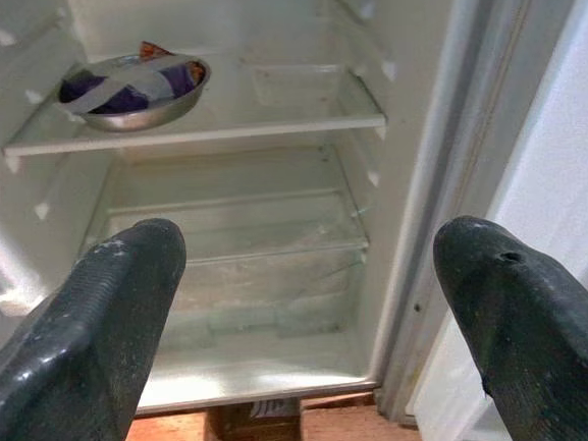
Tell me if point <586, 355> is beyond 2 cm from the camera. Answer in JSON. Answer: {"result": true}
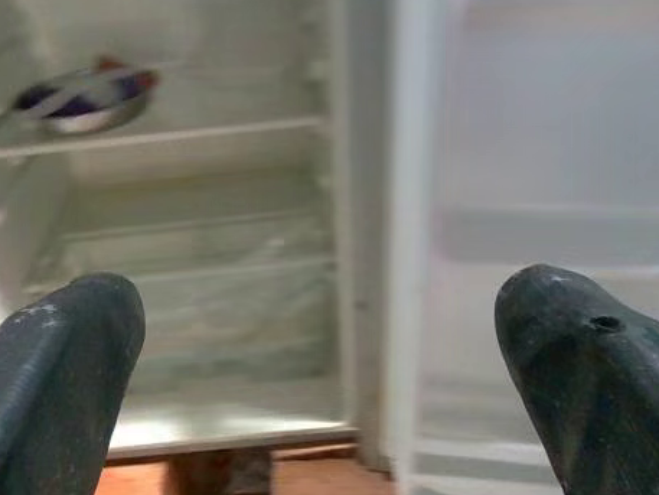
Tell me if point <400, 339> is beyond 30 cm from the camera. Answer in JSON. Answer: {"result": true}
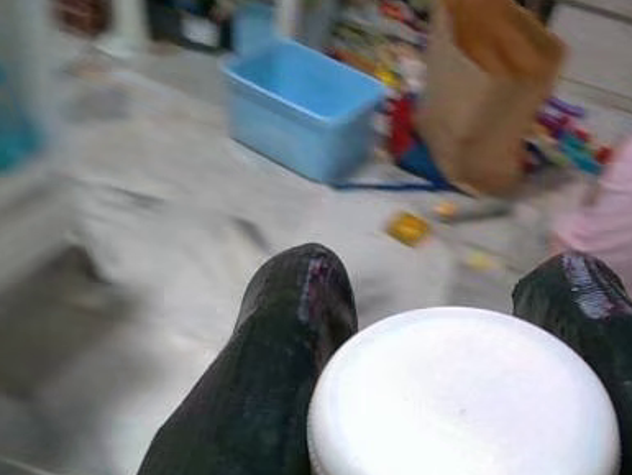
Tell me if point <483, 354> is beyond 10 cm from the camera. Answer in JSON. Answer: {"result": false}
